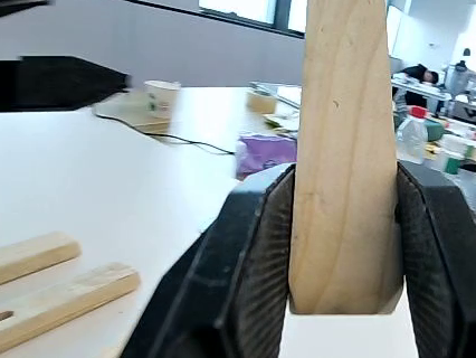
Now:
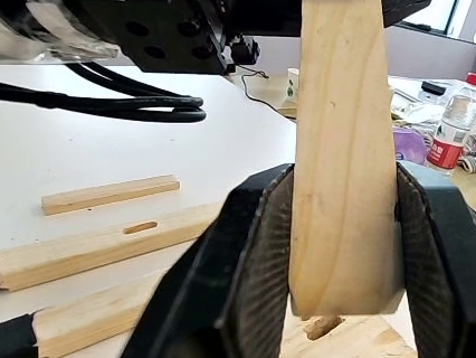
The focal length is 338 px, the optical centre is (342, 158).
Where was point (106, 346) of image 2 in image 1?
out of view
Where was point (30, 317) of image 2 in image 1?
out of view
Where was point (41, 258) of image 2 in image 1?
out of view
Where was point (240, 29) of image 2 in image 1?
moved
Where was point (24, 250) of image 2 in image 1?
out of view
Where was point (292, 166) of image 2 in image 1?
on the gripper
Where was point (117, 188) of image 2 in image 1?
out of view
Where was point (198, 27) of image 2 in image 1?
moved
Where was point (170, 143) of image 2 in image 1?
out of view
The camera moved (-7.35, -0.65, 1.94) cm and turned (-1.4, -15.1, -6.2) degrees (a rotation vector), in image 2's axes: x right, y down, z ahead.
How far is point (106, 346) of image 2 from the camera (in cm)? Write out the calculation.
Match in image 1: out of view, so can't triangulate
Depth by eye ~ 25.7 cm
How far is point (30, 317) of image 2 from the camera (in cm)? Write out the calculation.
Match in image 1: out of view, so can't triangulate
Depth by eye ~ 24.2 cm
